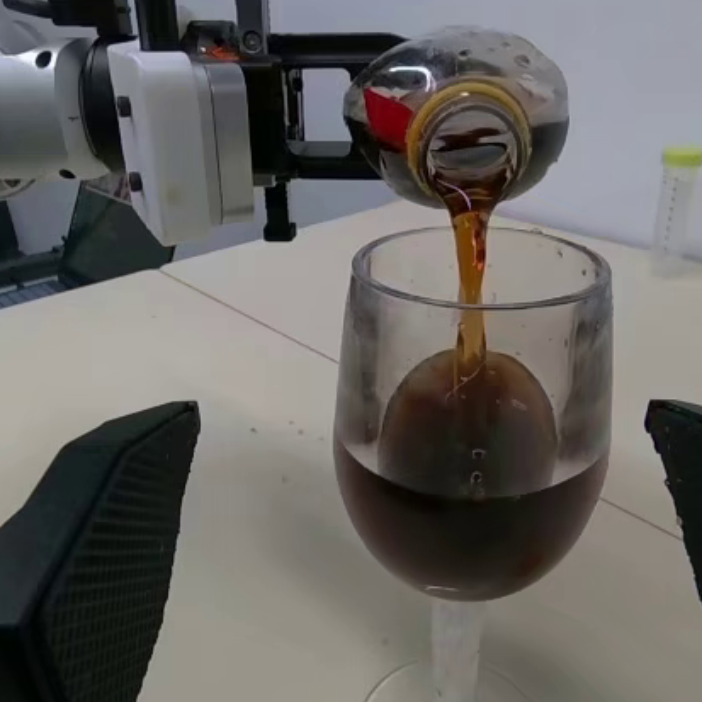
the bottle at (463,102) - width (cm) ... 5.8
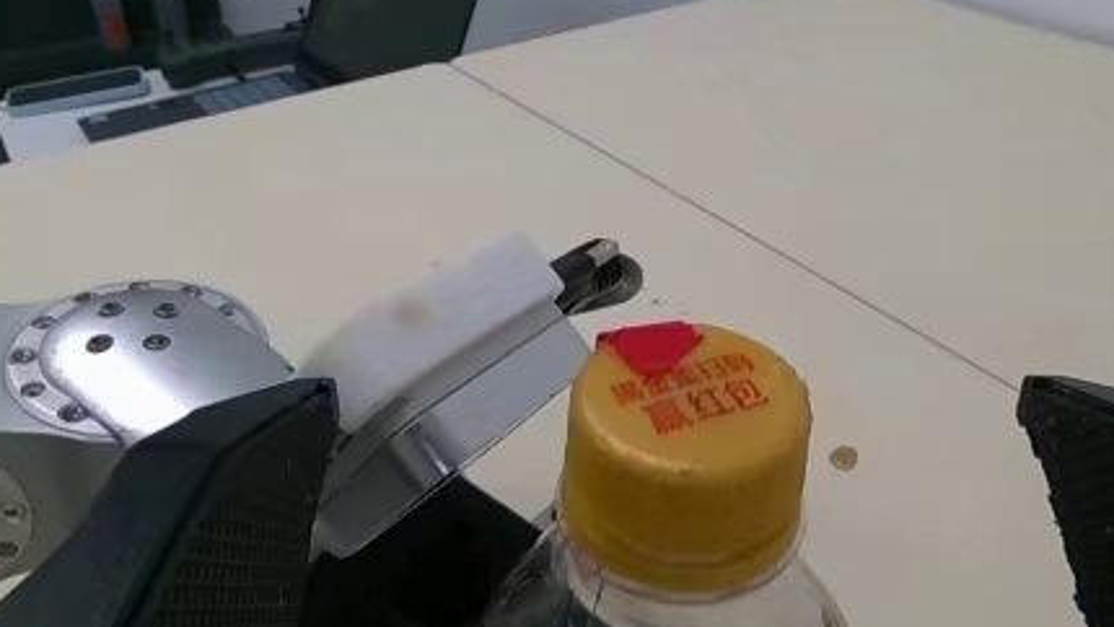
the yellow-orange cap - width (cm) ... 2.7
